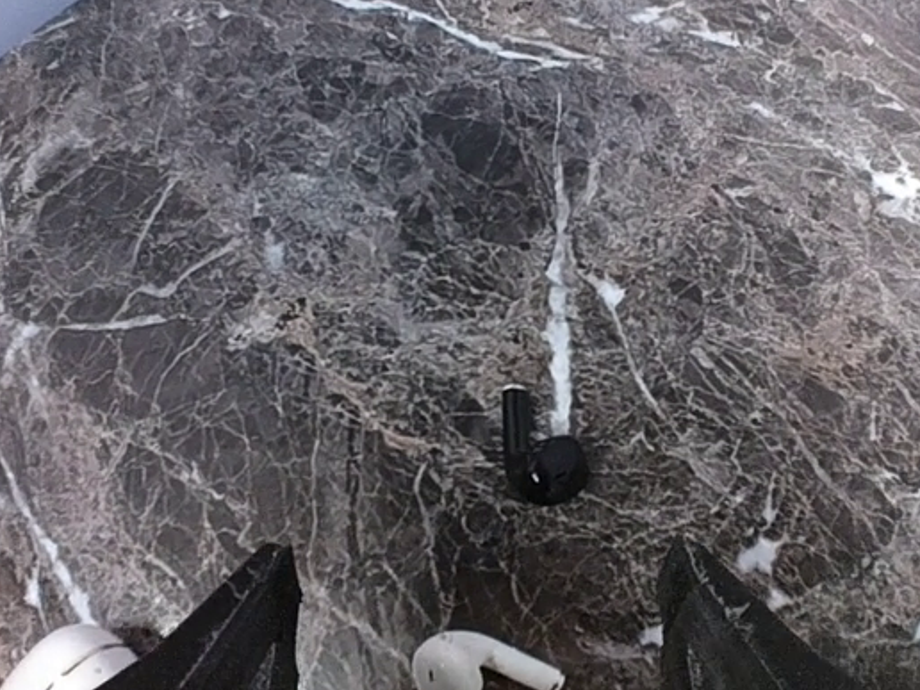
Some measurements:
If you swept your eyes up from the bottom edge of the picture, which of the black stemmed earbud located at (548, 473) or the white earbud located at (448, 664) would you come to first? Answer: the white earbud
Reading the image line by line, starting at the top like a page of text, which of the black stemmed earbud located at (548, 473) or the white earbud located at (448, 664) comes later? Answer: the white earbud
